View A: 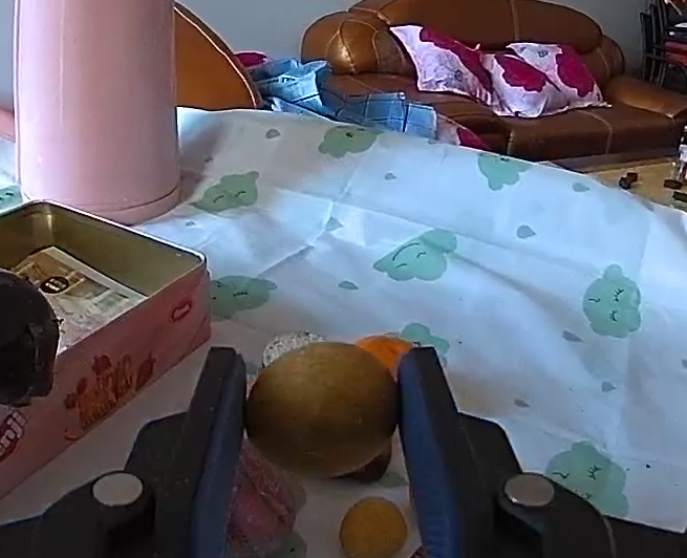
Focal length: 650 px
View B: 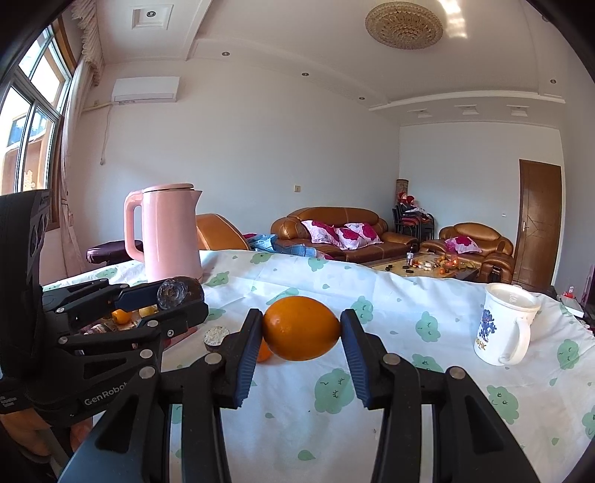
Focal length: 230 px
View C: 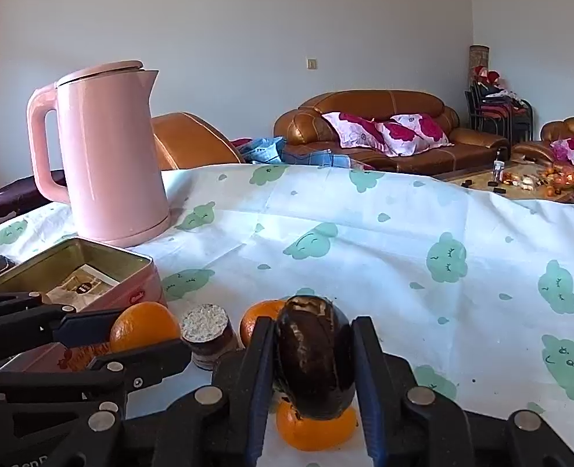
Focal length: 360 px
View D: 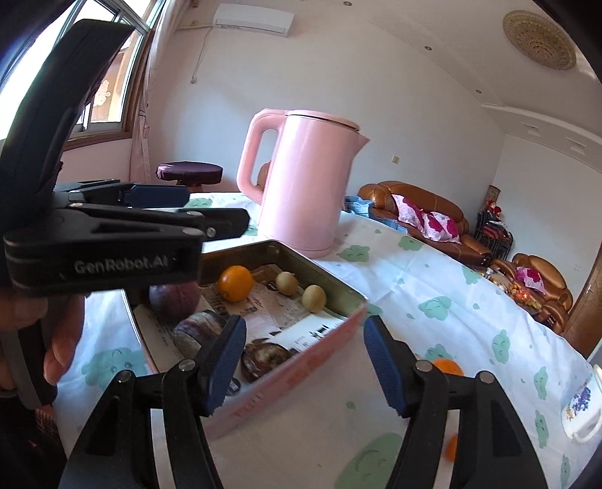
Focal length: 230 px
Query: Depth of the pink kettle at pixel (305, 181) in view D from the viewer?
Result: approximately 33.0cm
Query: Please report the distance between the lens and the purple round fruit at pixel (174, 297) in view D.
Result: approximately 16.7cm
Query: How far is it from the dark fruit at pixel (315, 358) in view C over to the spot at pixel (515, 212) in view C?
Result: approximately 33.3cm
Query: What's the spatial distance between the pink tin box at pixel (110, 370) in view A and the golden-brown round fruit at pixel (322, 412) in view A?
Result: approximately 20.5cm
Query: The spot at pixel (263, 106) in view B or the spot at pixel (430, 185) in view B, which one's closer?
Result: the spot at pixel (263, 106) in view B
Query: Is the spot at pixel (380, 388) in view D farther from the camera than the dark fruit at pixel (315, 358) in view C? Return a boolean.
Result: true
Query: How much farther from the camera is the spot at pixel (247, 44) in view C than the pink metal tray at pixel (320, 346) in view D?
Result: 231.8cm
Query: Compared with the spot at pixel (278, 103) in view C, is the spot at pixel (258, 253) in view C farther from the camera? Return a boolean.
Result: false
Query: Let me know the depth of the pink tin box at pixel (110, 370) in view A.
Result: approximately 28.7cm
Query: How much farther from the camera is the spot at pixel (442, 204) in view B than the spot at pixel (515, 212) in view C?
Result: 325.2cm
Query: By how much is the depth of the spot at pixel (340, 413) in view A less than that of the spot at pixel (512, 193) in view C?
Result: 135.8cm
